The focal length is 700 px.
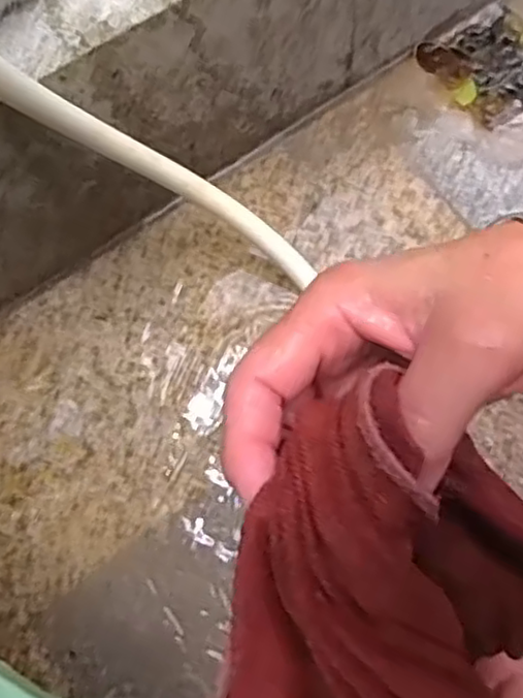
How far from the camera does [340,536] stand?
0.184 m

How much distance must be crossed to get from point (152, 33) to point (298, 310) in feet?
0.809

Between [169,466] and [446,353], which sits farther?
[169,466]

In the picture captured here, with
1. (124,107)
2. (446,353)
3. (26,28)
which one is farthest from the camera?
(124,107)

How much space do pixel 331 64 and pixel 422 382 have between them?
400 mm

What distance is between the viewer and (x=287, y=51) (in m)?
0.473

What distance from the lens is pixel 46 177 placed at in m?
0.444

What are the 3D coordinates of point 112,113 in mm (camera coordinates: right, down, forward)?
(-92, -147, 427)

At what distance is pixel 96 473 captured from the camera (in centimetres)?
52.6

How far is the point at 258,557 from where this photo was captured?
19.4 cm

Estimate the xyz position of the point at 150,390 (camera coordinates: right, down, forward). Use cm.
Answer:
(-8.1, 2.8, 53.4)

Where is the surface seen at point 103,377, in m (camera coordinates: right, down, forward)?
(-0.116, 0.018, 0.539)

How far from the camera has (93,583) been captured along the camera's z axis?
0.509 metres

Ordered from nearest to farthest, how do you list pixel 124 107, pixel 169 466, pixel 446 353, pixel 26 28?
pixel 446 353 → pixel 26 28 → pixel 124 107 → pixel 169 466

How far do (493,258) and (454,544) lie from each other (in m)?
0.091

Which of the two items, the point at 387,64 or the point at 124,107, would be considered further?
the point at 387,64

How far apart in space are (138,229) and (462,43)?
0.325 meters

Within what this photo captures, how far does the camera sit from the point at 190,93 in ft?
1.476

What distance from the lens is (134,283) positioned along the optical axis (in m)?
0.553

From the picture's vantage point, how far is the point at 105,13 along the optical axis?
36.6cm

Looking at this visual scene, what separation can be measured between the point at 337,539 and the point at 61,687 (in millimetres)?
377

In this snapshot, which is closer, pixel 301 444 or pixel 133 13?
pixel 301 444

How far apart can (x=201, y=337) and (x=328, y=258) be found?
0.376 feet
